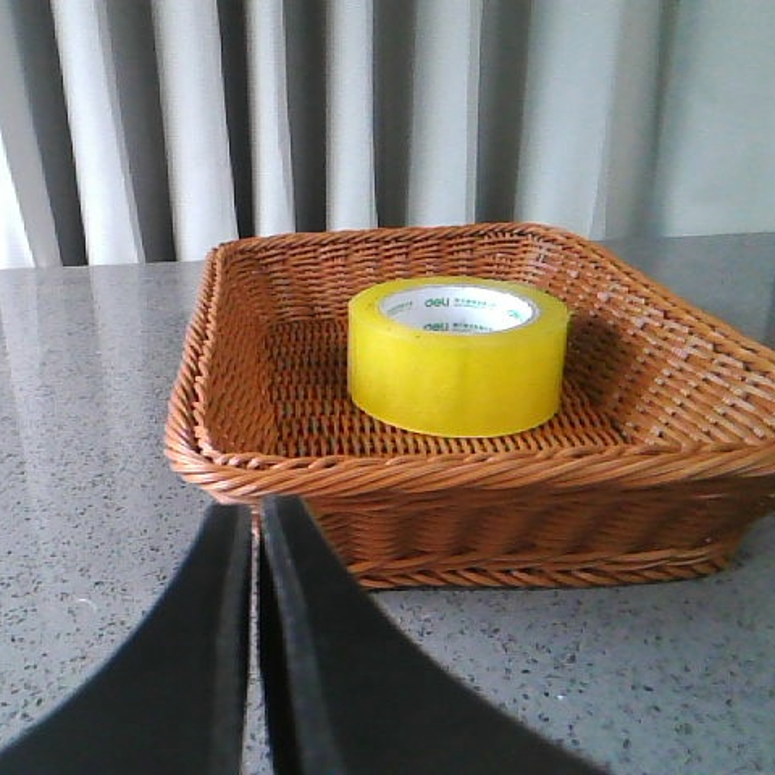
Compared with the yellow tape roll, the basket @ <641, 485> sits to the right in the photo.
Pushing the basket @ <641, 485> to the yellow tape roll moves it, in depth from the camera, farther
In this shot, the vertical image direction of the basket @ <641, 485> with respect to the yellow tape roll is down.
